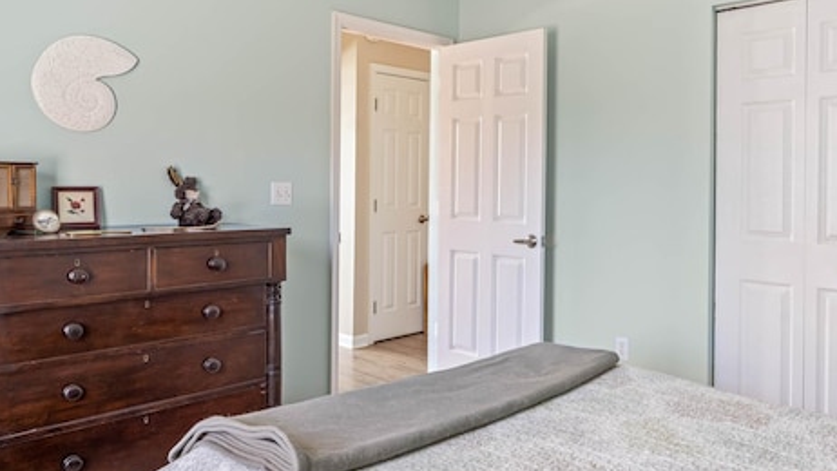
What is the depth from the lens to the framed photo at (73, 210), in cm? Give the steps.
Edges: (52, 208), (101, 208)
Physical size across the line of sight ≈ 19.0 cm
Apparent size = 101 - 52 = 49 px
Focal length ≈ 640 px
Distance = focal length * physical size / apparent size = 640 * 19.0 / 49 = 248.2 cm
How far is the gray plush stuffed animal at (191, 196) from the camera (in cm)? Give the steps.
Edges: (177, 168), (177, 225)
Physical size across the line of sight ≈ 23.9 cm
Apparent size = 225 - 168 = 57 px
Distance = focal length * physical size / apparent size = 640 * 23.9 / 57 = 268.4 cm
